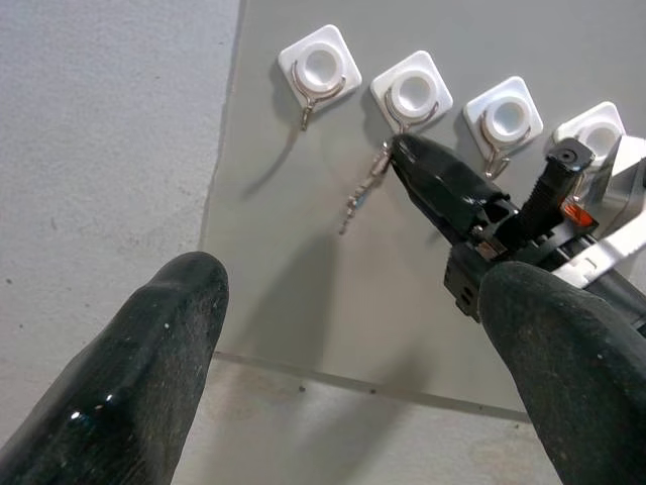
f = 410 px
Prompt: How much distance lies between the spot at pixel (36, 114) and the spot at pixel (64, 54), point to point, in cm?
Response: The actual distance between the spot at pixel (36, 114) and the spot at pixel (64, 54) is close to 4.1 cm.

Prompt: Can you tell how far the spot at pixel (64, 54) is from the camera, in cm?
Response: The camera's distance to the spot at pixel (64, 54) comes out to 24.9 cm.

Prompt: What depth would a depth sensor at the camera report for the spot at pixel (68, 16), in cm?
Response: The spot at pixel (68, 16) appears at a camera distance of 24.4 cm.

